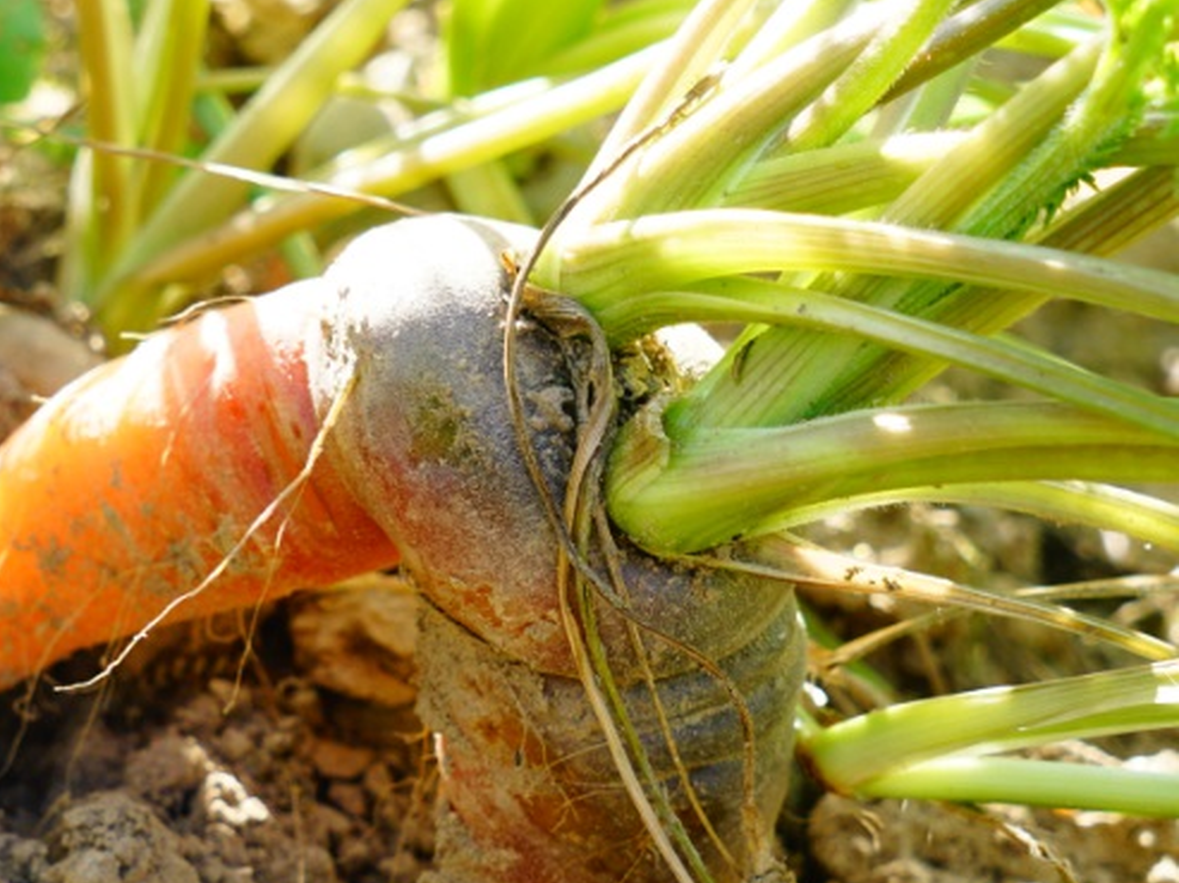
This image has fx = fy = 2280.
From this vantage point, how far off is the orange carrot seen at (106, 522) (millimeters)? 288 millimeters
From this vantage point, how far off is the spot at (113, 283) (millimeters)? 348 millimeters
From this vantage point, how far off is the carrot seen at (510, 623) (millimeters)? 252 millimeters
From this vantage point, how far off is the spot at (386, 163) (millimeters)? 327 millimeters
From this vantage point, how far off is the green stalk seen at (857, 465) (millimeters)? 239 millimeters
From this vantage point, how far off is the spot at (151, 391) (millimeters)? 285 millimeters
